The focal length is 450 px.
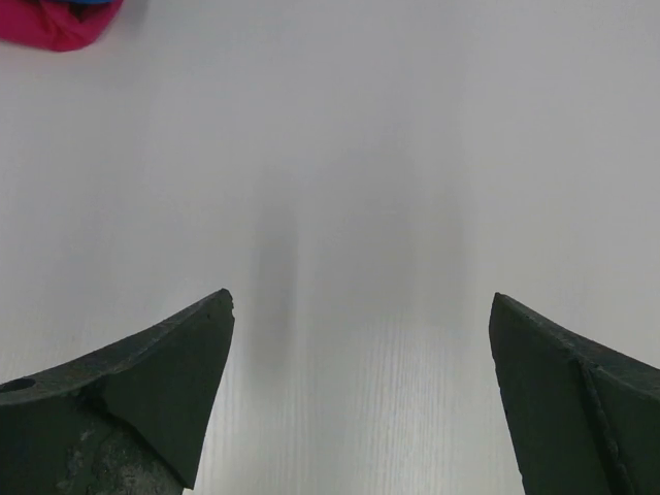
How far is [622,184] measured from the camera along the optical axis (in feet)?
1.21

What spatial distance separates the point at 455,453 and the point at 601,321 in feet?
0.52

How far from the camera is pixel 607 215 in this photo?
1.184 feet

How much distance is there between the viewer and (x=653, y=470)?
62 mm

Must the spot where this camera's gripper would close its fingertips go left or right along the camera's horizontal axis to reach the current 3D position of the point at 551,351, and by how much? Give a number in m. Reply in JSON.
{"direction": "right", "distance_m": 0.040}

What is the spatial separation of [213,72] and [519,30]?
0.887ft

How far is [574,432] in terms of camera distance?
86mm

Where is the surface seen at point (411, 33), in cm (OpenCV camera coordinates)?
(7.0, -18.2, 37.5)

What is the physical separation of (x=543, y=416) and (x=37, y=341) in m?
0.30

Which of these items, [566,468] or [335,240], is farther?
[335,240]

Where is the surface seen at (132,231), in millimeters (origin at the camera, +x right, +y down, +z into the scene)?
(-134, -11, 313)

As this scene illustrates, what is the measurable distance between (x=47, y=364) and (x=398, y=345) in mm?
227

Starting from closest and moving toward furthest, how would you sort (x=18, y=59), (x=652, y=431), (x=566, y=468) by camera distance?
(x=652, y=431), (x=566, y=468), (x=18, y=59)

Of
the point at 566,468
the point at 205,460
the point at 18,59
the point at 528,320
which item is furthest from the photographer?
the point at 18,59

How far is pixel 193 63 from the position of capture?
344mm

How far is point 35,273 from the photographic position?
0.30 metres

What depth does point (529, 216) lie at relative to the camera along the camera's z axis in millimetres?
352

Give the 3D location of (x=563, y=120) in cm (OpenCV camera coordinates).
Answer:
(20.5, -11.2, 37.6)

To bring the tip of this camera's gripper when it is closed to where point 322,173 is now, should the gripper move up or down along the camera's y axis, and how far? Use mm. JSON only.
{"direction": "up", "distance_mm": 74}

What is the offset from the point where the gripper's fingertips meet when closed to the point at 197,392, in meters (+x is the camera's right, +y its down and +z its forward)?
(-0.045, 0.019, -0.030)

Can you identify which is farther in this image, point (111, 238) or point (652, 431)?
point (111, 238)

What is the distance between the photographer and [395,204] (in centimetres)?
33.9

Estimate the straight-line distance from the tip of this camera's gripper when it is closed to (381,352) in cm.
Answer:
17.7

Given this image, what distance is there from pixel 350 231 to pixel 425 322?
0.285 ft

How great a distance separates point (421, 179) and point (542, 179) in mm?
107

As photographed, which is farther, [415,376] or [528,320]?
[415,376]

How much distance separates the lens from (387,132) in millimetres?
352
